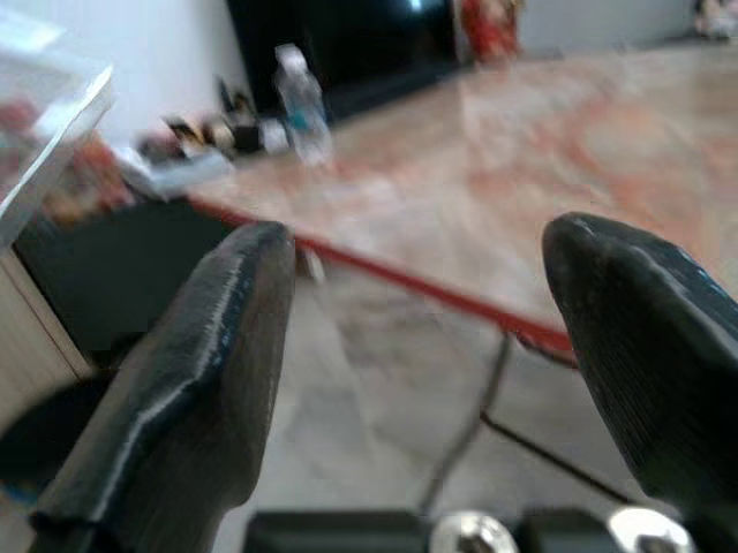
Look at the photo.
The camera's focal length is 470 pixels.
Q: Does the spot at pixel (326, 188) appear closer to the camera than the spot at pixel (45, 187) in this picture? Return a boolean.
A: False
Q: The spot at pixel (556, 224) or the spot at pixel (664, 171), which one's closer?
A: Going with the spot at pixel (556, 224).
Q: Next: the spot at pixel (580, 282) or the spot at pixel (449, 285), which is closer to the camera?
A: That would be the spot at pixel (580, 282).
